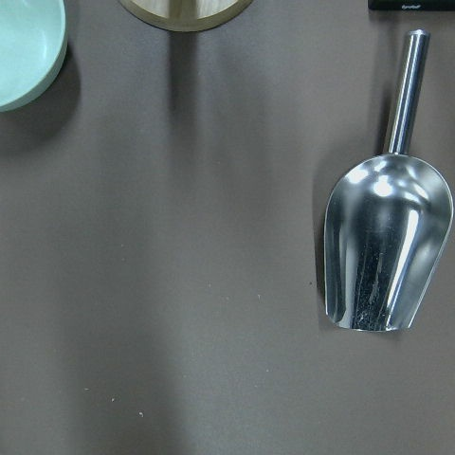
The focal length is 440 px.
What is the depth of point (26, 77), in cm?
37.8
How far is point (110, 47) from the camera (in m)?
0.383
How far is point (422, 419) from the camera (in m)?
0.369
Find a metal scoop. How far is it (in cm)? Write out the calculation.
Location: (390, 210)
Edge pixels: (354, 167), (452, 208)
Size in pixels = sqrt((452 - 354)**2 + (208 - 167)**2) = 106 px
Real size ~ 8.1 cm
Depth = focal length * real size / size in pixels = 440 * 8.1 / 106 = 33.6 cm
